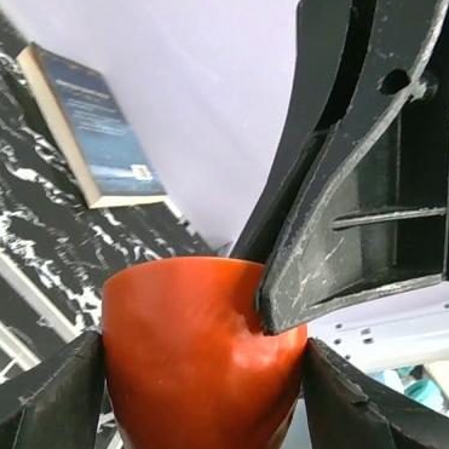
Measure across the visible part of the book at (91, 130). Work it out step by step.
Physical size ~ 21.6 cm
Edges: (52, 53), (130, 205)
Apparent size = sqrt((130 - 52)**2 + (205 - 53)**2) = 171 px
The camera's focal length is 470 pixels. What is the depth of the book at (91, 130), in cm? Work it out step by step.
Distance = focal length * physical size / apparent size = 470 * 21.6 / 171 = 59.4 cm
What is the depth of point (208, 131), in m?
0.705
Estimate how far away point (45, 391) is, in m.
0.093
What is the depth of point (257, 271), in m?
0.124
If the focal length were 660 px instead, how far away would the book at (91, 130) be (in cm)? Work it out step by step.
Distance = focal length * physical size / apparent size = 660 * 21.6 / 171 = 83.4 cm
